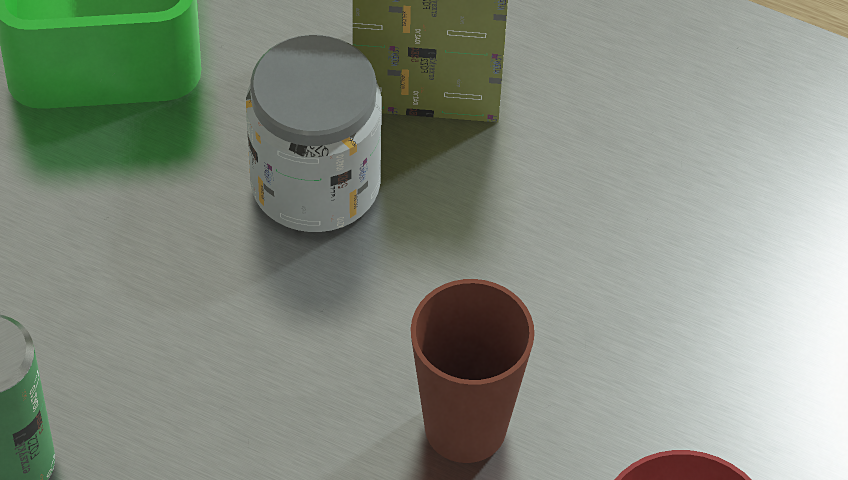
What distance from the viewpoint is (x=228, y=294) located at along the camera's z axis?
1.667 m

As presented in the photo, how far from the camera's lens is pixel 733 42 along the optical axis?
1787 millimetres

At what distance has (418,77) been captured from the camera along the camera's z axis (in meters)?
1.711

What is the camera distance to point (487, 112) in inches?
68.37

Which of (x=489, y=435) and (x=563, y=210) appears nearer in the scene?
(x=489, y=435)

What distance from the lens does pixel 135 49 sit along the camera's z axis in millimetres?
1701

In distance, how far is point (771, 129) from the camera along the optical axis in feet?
5.734

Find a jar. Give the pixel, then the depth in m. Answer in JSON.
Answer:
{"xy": [314, 133], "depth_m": 1.605}

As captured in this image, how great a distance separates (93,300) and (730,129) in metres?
0.434

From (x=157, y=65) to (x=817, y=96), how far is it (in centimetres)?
43.9

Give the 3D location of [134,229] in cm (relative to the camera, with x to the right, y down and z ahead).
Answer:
(-18.6, -0.7, 169.3)

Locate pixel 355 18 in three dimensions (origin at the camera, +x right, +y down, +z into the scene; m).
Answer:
(-0.043, -0.140, 1.665)

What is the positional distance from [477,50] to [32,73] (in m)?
0.290

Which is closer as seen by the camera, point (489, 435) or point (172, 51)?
point (489, 435)

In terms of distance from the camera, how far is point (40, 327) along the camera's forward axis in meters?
1.651

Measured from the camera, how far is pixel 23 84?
172.5 cm

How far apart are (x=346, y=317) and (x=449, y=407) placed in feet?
0.478
